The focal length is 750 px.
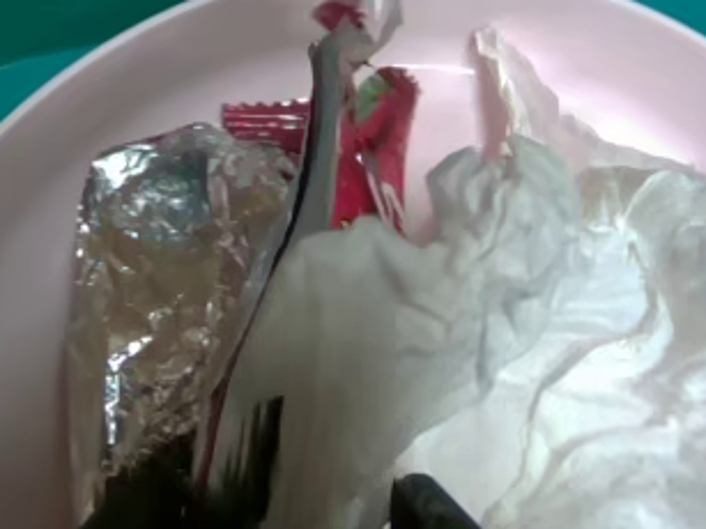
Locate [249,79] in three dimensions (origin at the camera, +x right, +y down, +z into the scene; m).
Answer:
(-0.017, -0.030, 0.118)

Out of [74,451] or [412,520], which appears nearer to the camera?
[412,520]

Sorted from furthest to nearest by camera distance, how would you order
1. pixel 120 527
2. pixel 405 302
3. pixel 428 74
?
pixel 428 74 → pixel 405 302 → pixel 120 527

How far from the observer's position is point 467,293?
105 millimetres

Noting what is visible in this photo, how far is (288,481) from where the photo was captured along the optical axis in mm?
92

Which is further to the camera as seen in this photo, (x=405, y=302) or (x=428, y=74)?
(x=428, y=74)

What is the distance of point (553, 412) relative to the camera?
0.363 feet

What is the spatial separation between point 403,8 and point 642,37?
0.039m

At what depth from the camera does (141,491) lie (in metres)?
0.083

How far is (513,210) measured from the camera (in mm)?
109

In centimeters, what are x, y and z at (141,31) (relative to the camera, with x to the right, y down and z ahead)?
(-3.1, -3.4, 10.5)

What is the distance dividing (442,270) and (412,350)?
0.012 metres

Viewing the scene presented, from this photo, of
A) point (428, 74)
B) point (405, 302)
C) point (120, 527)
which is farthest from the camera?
point (428, 74)

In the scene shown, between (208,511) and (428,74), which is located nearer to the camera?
(208,511)

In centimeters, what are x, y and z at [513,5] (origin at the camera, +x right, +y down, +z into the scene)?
(2.6, -4.1, 12.1)

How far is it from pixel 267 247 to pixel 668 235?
6.1 cm

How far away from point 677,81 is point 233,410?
0.090 metres

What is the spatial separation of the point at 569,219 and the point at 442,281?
0.93 inches

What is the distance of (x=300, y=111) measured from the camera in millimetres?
118

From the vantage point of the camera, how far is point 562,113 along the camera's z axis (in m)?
0.126

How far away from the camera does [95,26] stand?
123 mm

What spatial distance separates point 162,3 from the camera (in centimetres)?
12.4

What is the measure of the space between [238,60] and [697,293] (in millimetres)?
78
